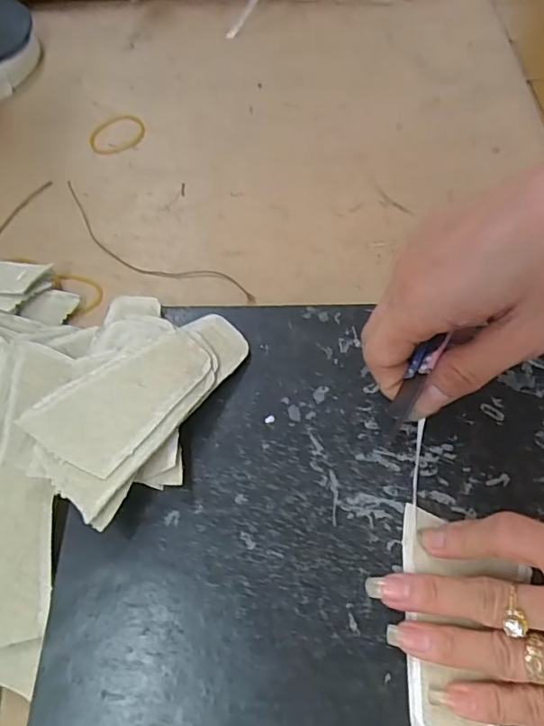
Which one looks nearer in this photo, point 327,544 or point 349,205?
point 327,544

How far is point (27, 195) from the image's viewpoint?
38.2 cm

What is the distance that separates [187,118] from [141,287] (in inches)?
6.55

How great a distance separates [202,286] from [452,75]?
0.918 ft

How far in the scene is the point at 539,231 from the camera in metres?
0.192

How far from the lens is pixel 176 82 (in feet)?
1.443

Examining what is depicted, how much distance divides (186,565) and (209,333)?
11.6 centimetres

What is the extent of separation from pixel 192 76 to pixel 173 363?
11.77 inches

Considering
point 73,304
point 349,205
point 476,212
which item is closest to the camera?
point 476,212

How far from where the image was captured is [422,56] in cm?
44.2

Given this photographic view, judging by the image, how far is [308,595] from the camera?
233 millimetres

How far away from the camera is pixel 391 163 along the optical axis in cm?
38.5

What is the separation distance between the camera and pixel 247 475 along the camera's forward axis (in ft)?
0.849

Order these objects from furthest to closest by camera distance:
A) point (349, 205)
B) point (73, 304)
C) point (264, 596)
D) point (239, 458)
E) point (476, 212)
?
point (349, 205), point (73, 304), point (239, 458), point (264, 596), point (476, 212)

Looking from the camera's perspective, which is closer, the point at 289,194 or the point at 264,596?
the point at 264,596

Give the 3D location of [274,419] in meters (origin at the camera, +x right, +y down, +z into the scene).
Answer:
(0.001, 0.029, 0.271)

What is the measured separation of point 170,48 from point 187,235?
0.212m

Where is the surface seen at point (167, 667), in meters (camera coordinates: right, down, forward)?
(-0.044, 0.129, 0.222)

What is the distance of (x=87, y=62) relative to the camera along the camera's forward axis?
1.485 feet

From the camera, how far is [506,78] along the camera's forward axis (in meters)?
0.417

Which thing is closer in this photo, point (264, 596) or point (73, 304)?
point (264, 596)

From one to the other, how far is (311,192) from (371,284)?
0.087 m

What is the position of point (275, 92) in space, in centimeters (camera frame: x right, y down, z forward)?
(0.3, -21.8, 42.5)
